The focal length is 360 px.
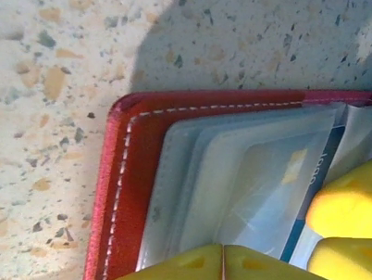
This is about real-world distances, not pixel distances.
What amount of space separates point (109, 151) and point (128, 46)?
2.0 centimetres

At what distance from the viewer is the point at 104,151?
72 mm

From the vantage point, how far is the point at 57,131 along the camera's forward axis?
0.066 meters

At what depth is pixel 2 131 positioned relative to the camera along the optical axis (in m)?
0.061

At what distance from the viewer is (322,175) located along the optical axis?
0.121m

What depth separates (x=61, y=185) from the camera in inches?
2.84

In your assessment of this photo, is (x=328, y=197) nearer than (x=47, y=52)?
No

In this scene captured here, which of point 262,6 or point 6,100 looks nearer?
point 6,100

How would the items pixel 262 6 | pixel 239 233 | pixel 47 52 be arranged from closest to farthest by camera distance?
pixel 47 52 → pixel 262 6 → pixel 239 233

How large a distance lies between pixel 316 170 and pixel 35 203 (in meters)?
0.085

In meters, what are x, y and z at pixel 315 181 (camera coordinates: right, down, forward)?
(0.044, 0.014, 0.120)

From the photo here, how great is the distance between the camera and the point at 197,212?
86 mm

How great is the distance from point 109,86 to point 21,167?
21mm

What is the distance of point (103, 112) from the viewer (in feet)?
0.228

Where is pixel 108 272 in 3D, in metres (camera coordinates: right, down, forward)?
(-0.017, 0.030, 0.084)

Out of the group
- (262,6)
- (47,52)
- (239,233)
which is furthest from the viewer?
(239,233)

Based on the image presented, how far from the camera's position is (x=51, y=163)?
0.068m

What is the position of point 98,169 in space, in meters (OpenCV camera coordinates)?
(-0.018, 0.006, 0.075)

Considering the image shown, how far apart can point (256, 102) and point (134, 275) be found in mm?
49

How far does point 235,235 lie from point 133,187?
4.1 centimetres

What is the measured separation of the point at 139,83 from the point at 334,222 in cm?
9.2

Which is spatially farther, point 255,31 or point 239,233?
point 239,233

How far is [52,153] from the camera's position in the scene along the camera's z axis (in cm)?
6.7
